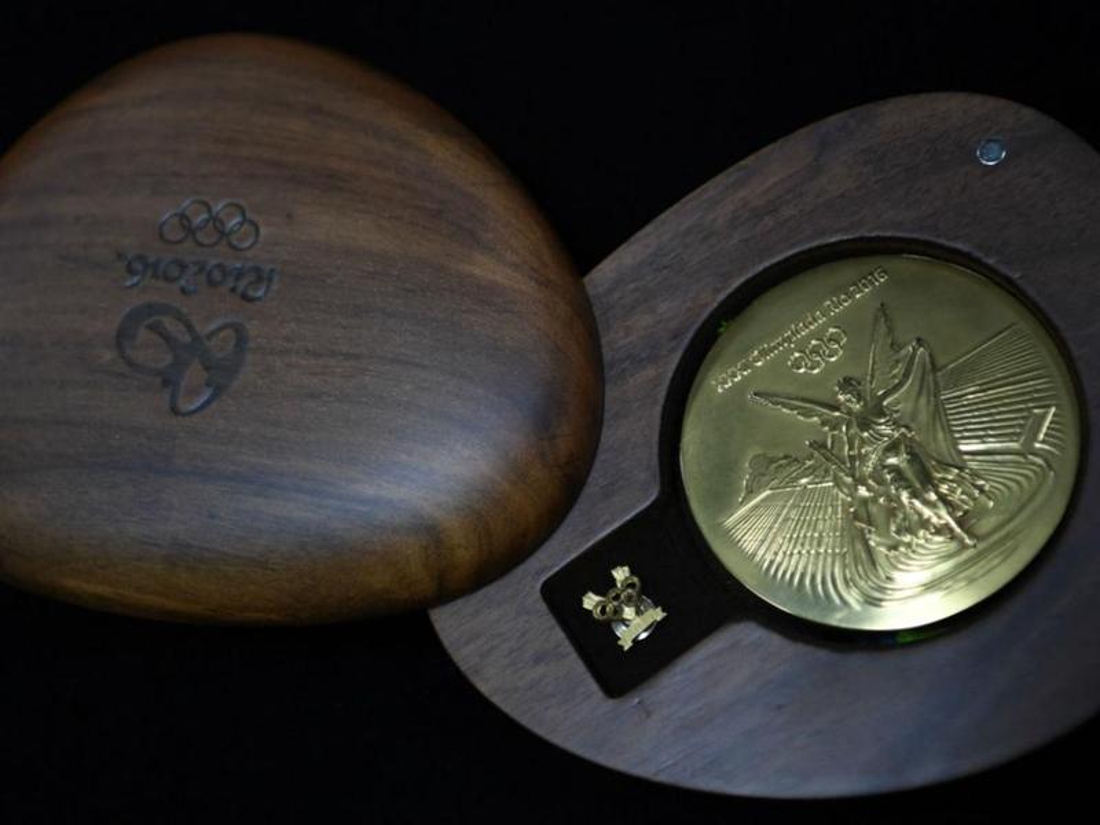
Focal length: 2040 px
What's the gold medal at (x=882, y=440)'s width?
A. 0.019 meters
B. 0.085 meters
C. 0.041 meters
B
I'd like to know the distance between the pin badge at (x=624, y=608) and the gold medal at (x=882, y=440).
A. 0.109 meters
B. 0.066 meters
B
